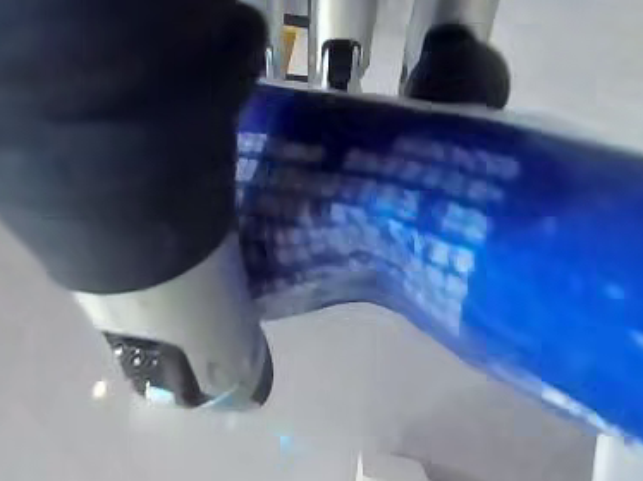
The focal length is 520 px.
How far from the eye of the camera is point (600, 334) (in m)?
0.08

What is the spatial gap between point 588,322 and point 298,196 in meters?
0.05

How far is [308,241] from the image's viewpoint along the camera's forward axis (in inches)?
3.90

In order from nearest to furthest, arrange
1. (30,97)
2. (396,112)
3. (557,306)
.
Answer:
(30,97) → (557,306) → (396,112)

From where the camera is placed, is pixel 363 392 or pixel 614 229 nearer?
pixel 614 229

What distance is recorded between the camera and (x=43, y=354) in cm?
76.5

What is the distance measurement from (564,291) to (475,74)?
5.8 cm

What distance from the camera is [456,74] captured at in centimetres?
11.7

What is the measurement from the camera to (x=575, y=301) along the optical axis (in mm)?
79

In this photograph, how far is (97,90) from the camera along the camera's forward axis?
0.06 m

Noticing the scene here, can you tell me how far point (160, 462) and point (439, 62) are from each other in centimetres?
76.7

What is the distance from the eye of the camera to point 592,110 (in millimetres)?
543

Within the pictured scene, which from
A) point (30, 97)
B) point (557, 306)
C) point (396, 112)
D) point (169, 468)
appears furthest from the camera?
point (169, 468)

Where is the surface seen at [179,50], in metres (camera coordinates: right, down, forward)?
(-0.017, -0.023, 0.060)

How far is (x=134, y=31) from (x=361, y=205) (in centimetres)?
5.4

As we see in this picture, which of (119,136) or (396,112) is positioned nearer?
(119,136)

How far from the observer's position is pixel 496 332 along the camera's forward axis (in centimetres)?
8.8

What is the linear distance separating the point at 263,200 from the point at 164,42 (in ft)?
0.15

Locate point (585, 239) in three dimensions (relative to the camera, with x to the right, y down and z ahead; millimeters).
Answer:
(38, 0, 81)

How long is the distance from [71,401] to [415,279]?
31.61 inches

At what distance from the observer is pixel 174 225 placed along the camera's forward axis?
7.6 centimetres

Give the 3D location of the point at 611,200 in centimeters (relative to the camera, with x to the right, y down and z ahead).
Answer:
(4.3, -0.6, 8.4)

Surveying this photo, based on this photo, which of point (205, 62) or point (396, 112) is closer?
point (205, 62)
